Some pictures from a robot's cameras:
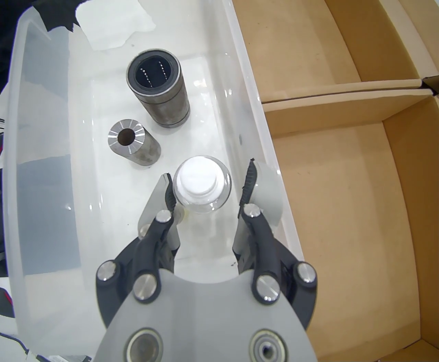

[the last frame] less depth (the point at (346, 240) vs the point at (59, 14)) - The point at (59, 14).
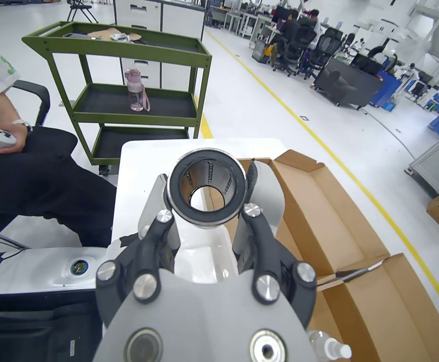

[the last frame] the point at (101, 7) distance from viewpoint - 3.63 m.
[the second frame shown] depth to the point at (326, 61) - 3.47 m.
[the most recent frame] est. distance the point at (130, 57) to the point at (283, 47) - 4.16 m.
